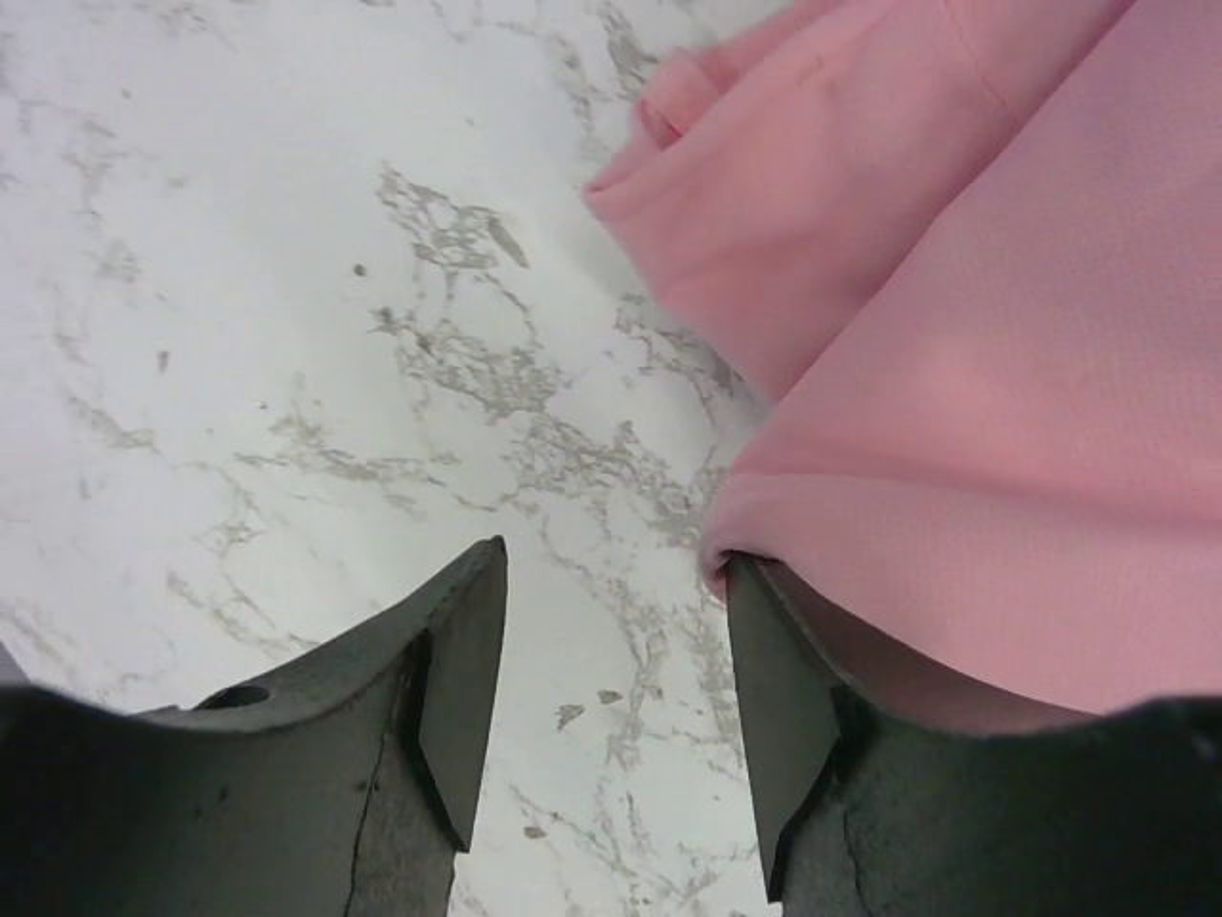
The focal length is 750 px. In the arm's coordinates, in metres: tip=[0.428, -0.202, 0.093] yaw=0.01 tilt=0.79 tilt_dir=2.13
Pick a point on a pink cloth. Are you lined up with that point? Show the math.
Pink cloth: at (955, 344)
Spot straight below the gripper: (738, 474)
Offset right in the image: about 0.056 m
Offset up in the image: about 0.040 m
Image right, in the arm's axes = (cos(yaw), sin(yaw)) = (cos(0.01), sin(0.01)) = (1.000, 0.010)
Image up, in the arm's axes = (-sin(yaw), cos(yaw)) = (-0.010, 1.000)
Move = offset right * image right + offset up * image up = 0.056 * (1.000, 0.010) + 0.040 * (-0.010, 1.000) = (0.056, 0.041) m
Target = tip + move = (0.428, -0.202) + (0.056, 0.041) = (0.484, -0.161) m
Length of the move = sqrt(0.056^2 + 0.041^2) = 0.069 m
Lined up (within 0.02 m)? 0.069 >= 0.02, so no
